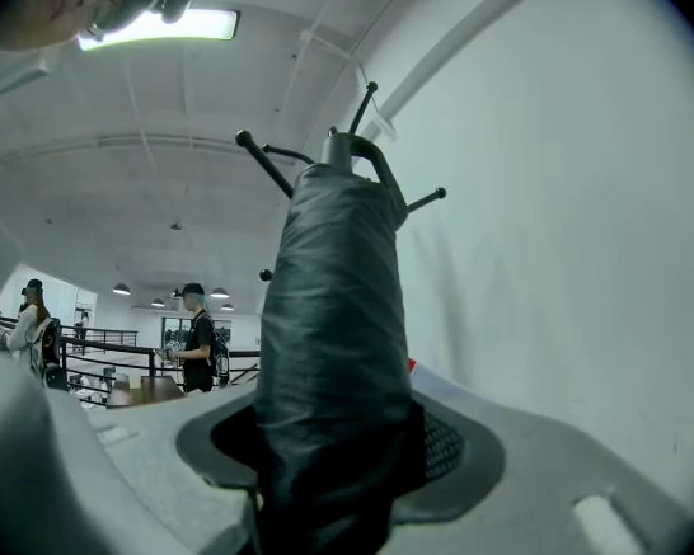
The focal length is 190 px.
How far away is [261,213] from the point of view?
363.2 cm

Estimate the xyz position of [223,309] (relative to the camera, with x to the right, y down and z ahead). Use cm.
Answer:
(-366.0, 92.9, 500.8)

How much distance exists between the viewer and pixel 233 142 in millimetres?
1911

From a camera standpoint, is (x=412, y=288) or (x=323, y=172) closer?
(x=323, y=172)

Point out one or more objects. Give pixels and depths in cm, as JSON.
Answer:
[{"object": "umbrella", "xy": [332, 329], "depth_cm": 6.9}]

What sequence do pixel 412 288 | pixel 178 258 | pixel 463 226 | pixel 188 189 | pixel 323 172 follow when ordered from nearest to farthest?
pixel 323 172
pixel 463 226
pixel 412 288
pixel 188 189
pixel 178 258

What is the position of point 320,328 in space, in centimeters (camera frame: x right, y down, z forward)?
(-1.0, 1.9, 6.9)

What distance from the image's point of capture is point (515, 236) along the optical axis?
0.33 metres

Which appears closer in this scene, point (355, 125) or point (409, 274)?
point (355, 125)

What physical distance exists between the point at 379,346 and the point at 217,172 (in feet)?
11.84

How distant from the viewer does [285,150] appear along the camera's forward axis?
0.39 meters

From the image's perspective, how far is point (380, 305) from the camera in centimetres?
8.1

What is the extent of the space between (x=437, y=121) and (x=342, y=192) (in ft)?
2.30

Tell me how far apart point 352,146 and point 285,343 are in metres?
0.16

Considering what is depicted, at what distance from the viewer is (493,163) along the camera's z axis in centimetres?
36.5

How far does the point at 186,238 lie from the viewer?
355.6cm

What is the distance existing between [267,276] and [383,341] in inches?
11.39

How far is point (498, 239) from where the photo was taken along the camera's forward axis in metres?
0.36
